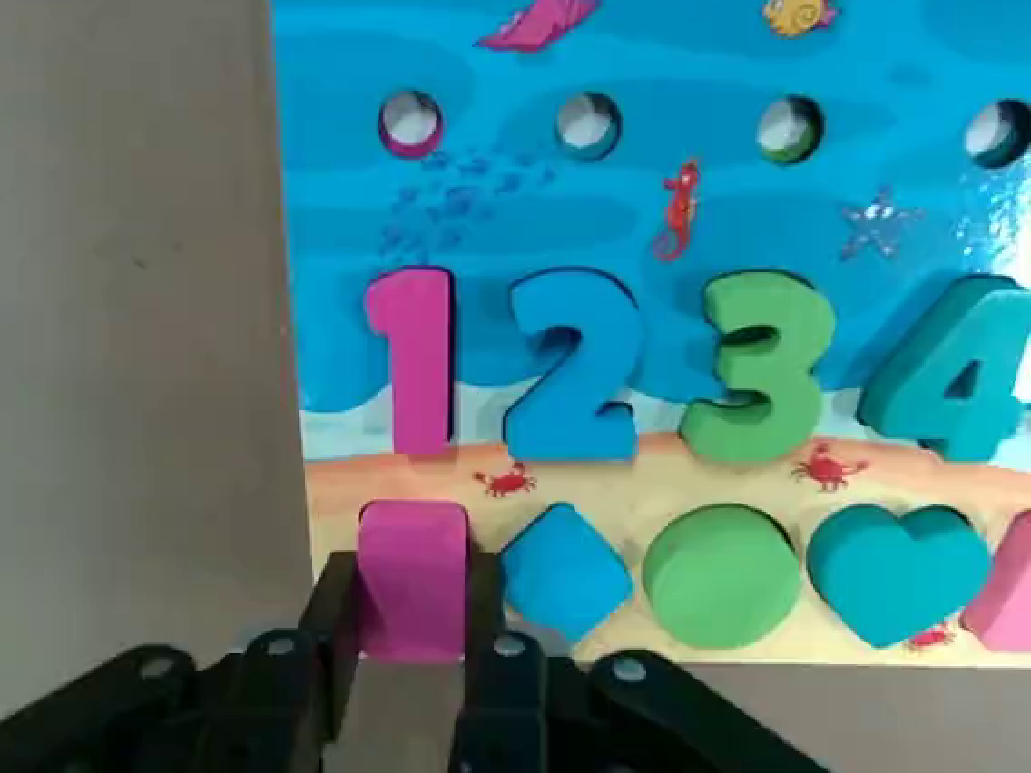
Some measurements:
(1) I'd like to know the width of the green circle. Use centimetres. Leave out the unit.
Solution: 3.2
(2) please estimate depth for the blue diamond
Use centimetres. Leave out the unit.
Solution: 14.8
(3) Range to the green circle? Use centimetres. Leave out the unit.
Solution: 14.8
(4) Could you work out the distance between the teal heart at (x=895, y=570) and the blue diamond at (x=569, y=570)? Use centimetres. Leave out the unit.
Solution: 6.9
